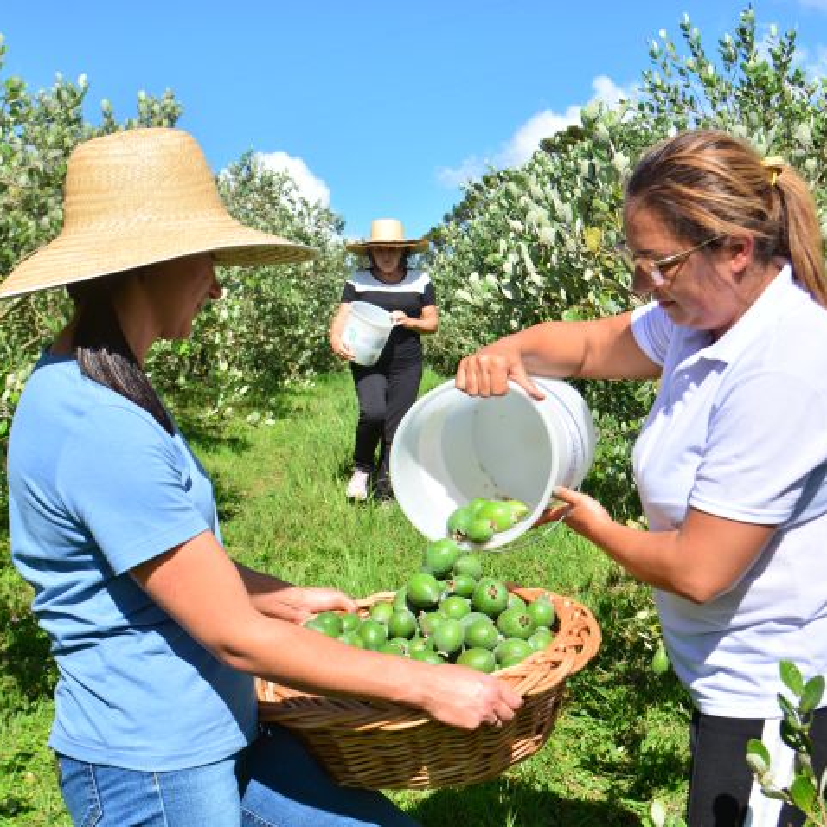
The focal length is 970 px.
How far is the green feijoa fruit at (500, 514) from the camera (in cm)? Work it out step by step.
Endpoints: (480, 515), (514, 515)
Real size ≈ 8.5 cm
Apparent size = 514 - 480 = 34 px
Depth = focal length · real size / apparent size = 970 · 8.5 / 34 = 242.5 cm
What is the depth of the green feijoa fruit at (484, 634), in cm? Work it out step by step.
Endpoints: (464, 634), (499, 634)
Real size ≈ 7.9 cm
Apparent size = 499 - 464 = 35 px
Depth = focal length · real size / apparent size = 970 · 7.9 / 35 = 218.9 cm
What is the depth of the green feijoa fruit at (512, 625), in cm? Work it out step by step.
Endpoints: (495, 624), (534, 624)
Real size ≈ 8.9 cm
Apparent size = 534 - 495 = 39 px
Depth = focal length · real size / apparent size = 970 · 8.9 / 39 = 221.4 cm
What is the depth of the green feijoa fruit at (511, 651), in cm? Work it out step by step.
Endpoints: (495, 657), (530, 645)
Real size ≈ 8.0 cm
Apparent size = √((530 - 495)² + (657 - 645)²) = 37 px
Depth = focal length · real size / apparent size = 970 · 8.0 / 37 = 209.7 cm
